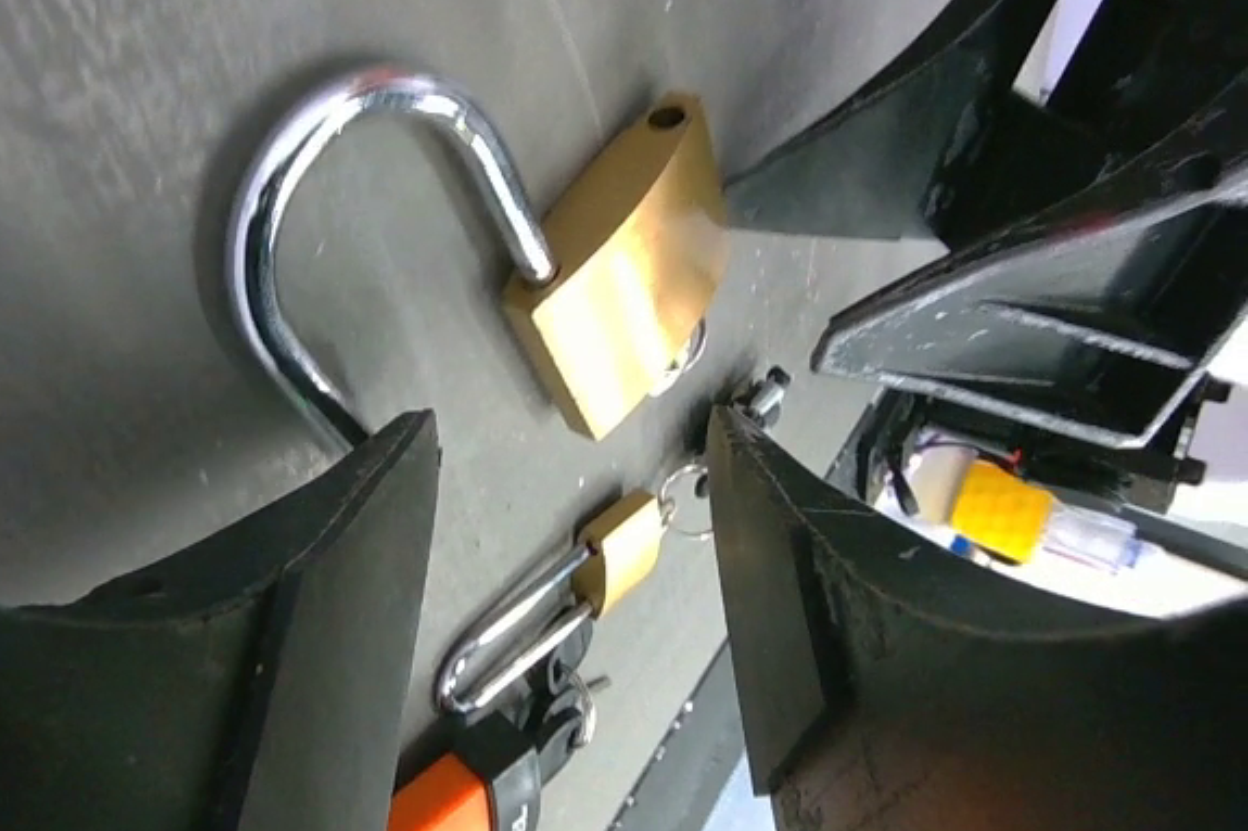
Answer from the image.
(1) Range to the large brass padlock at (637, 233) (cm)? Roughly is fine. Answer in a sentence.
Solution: The depth of the large brass padlock at (637, 233) is 18cm.
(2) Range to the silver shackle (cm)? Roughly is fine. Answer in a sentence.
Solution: The depth of the silver shackle is 13cm.
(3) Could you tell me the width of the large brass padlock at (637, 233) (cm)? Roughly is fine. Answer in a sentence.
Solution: The breadth of the large brass padlock at (637, 233) is about 7cm.
